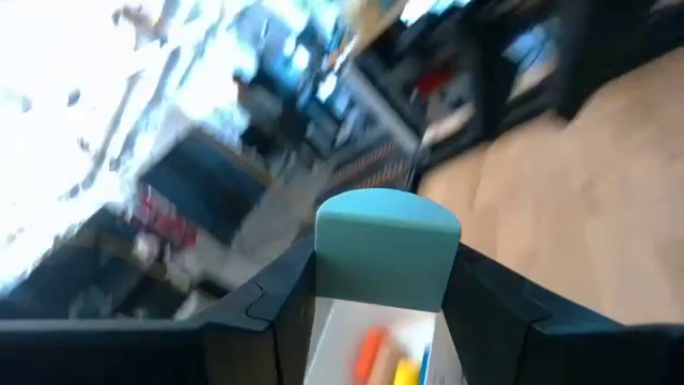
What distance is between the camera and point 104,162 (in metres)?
3.354

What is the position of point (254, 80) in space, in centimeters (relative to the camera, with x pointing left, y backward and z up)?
(103.7, -399.6, 133.1)

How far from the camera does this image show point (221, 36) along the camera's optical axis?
3.795m

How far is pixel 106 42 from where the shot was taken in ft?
10.961

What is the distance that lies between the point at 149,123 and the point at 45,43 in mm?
1021

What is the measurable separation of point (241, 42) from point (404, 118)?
2.366m

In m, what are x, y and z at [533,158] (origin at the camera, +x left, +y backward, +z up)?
(-0.260, -0.473, 0.051)

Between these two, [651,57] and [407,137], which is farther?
[407,137]

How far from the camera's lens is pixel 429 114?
256.7 centimetres

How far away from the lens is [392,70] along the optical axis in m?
2.263

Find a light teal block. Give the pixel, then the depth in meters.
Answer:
(388,248), 0.092 meters

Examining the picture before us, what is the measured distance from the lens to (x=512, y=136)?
1.789ft

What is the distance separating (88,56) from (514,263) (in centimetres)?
412.4

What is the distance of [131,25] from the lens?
3.480 meters

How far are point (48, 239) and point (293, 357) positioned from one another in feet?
12.588

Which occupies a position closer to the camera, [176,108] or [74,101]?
[74,101]

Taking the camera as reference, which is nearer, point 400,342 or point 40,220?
point 400,342

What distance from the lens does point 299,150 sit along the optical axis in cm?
435.2
